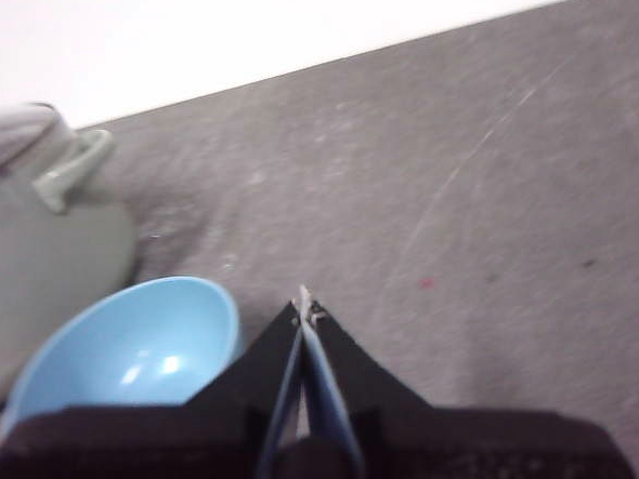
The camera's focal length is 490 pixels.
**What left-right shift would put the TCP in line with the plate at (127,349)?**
Left by 106 millimeters

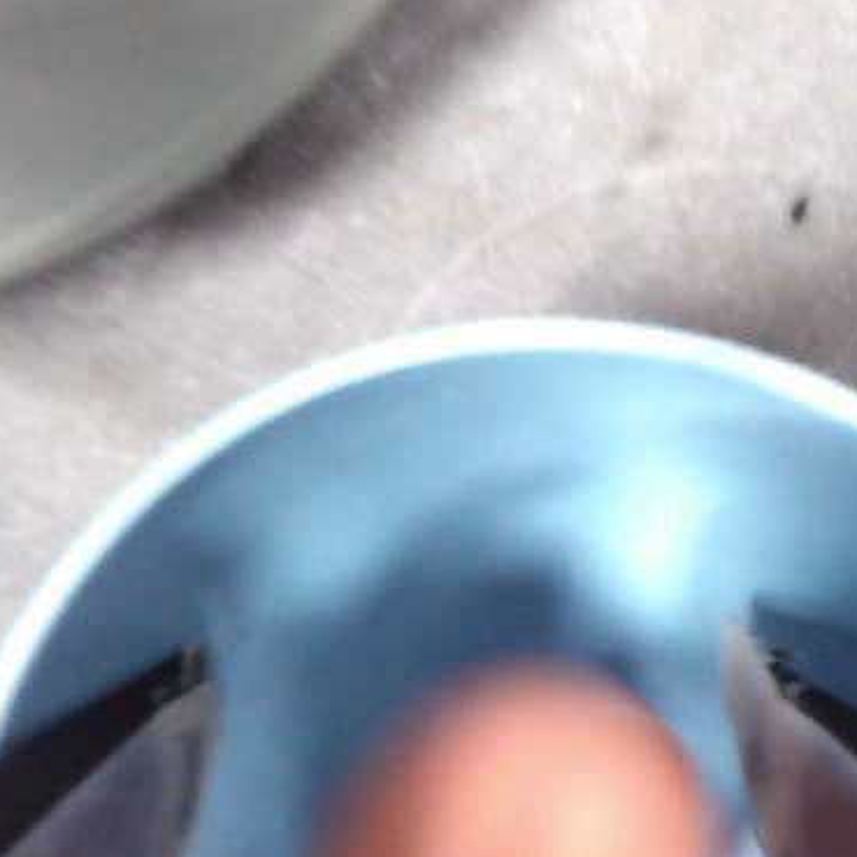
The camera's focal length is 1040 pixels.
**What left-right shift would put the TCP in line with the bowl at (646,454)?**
Right by 20 millimeters

